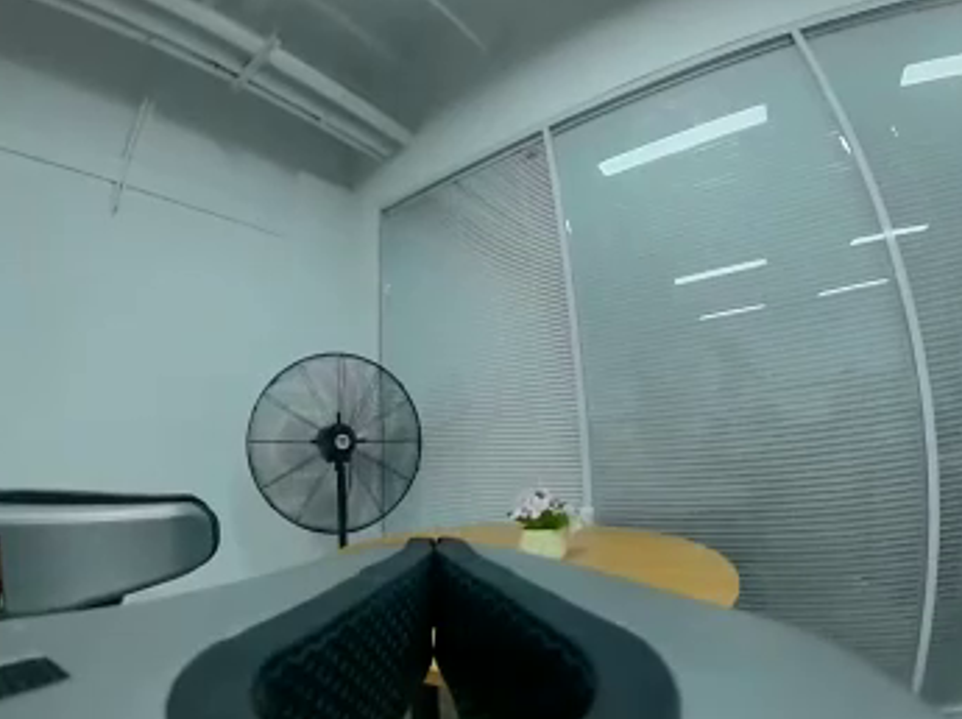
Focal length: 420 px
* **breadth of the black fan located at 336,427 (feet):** 2.5
